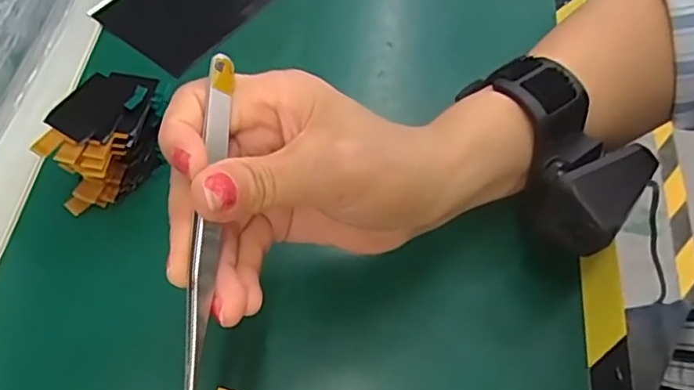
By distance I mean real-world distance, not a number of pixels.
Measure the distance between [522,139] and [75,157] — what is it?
198 mm

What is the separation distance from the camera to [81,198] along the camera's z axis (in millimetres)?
301

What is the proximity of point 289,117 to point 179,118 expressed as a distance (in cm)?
3.9

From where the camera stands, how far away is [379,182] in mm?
218

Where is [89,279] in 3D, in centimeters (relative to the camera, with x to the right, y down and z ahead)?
(-13.0, 4.3, 29.9)

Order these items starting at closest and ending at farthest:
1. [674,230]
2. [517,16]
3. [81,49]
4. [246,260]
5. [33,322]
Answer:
1. [246,260]
2. [33,322]
3. [81,49]
4. [517,16]
5. [674,230]

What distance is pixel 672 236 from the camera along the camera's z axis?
114.4 centimetres

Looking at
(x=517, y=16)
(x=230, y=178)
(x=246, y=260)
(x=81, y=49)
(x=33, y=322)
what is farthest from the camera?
(x=517, y=16)

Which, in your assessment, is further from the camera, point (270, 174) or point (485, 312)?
point (485, 312)

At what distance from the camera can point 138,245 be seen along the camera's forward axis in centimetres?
30.4

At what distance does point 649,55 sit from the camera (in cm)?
30.0

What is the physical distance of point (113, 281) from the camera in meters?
0.30

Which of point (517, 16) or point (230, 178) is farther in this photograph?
point (517, 16)

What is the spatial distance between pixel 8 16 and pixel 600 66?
12.79 inches

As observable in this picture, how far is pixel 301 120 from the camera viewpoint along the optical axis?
221 mm

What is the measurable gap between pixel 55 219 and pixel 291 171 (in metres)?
0.17

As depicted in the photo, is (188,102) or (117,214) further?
(117,214)

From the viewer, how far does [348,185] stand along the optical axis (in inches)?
8.33

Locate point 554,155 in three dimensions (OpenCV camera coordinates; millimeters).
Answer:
(92, -17, 280)

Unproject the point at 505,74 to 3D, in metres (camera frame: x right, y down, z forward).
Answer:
(0.070, -0.053, 0.279)

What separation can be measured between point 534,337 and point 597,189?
0.243ft

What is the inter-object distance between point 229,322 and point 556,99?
172mm

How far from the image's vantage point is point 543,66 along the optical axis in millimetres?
283
